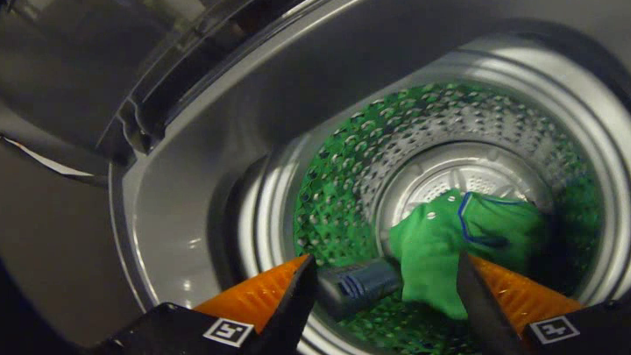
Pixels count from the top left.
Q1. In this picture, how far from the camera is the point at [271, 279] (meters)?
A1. approximately 0.132 metres

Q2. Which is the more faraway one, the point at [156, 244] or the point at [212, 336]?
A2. the point at [156, 244]

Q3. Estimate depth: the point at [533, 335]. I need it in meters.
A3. approximately 0.054 metres

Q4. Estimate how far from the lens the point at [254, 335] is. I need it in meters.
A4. approximately 0.082 metres

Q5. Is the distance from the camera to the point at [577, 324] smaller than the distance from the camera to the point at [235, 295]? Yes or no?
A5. yes

